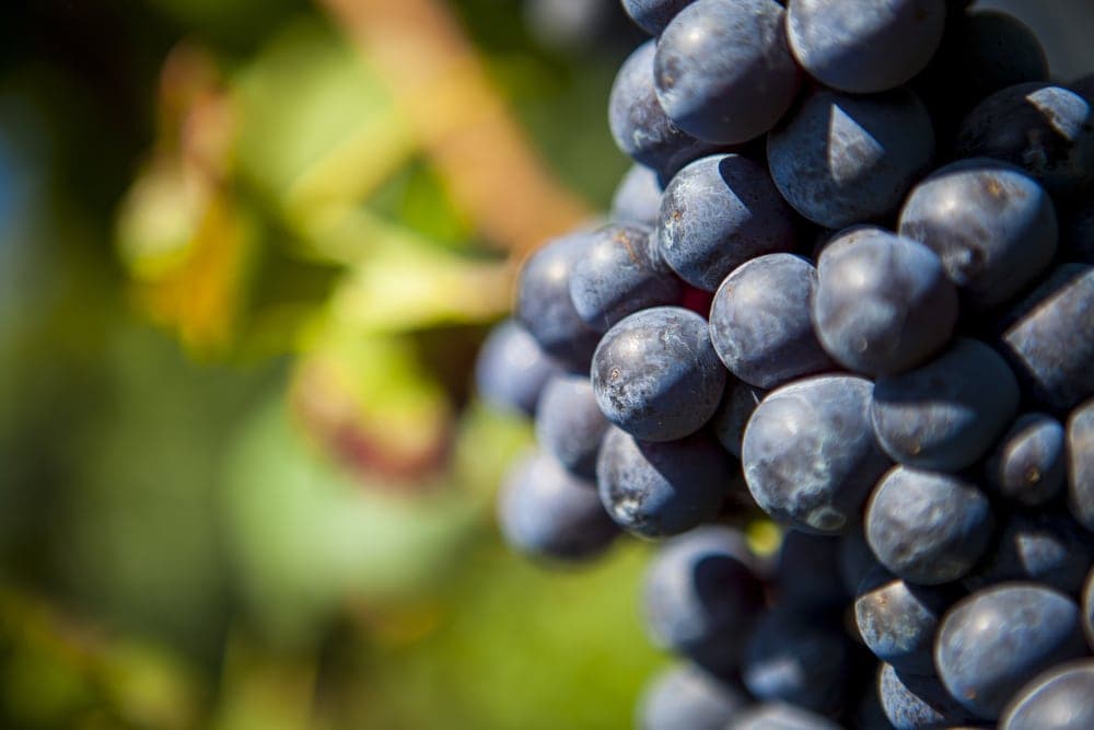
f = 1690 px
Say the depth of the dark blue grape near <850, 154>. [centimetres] The z-distance from the camera to the dark blue grape near <850, 154> is 15.2 cm.
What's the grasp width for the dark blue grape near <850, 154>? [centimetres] A gripper closing on the dark blue grape near <850, 154> needs an opening of about 1.5 cm.
